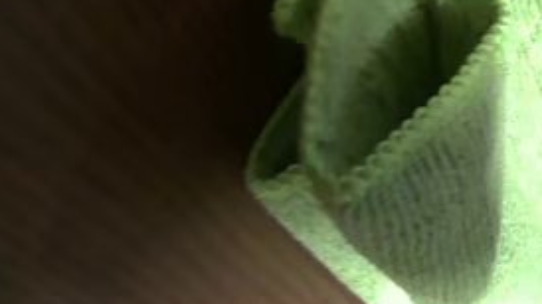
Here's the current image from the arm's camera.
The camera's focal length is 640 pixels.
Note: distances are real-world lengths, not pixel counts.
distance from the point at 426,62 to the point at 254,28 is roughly 3 cm
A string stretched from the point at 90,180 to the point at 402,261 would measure 5 cm.
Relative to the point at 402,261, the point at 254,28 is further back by 2 cm.
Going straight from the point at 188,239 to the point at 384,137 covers 5 cm.
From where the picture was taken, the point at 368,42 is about 10 cm away.
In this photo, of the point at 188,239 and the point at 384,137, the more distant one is the point at 188,239.
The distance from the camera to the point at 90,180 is 11 cm.
